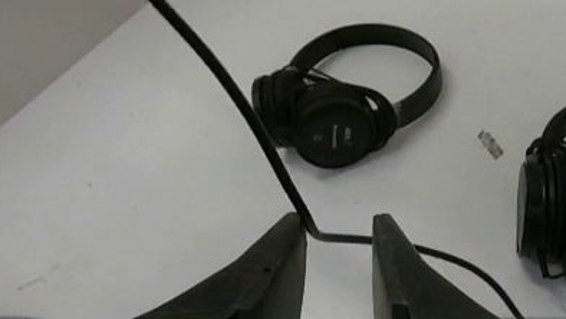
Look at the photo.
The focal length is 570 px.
the headphones at column 335, row 121 span across: 168 mm
the headphones at column 335, row 121 camera depth: 446 mm
